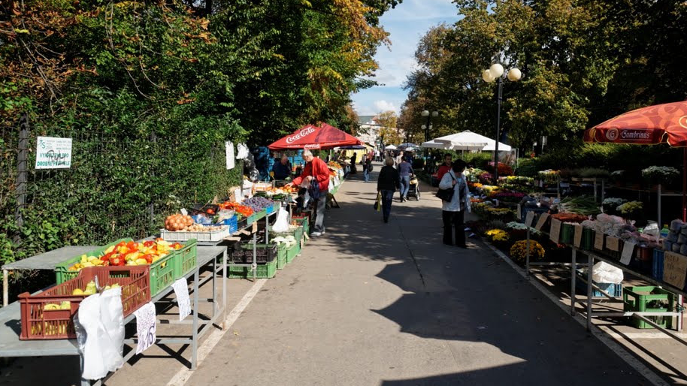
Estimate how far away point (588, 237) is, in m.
6.043
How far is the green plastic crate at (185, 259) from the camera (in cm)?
491.0
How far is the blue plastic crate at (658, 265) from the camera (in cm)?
465.2
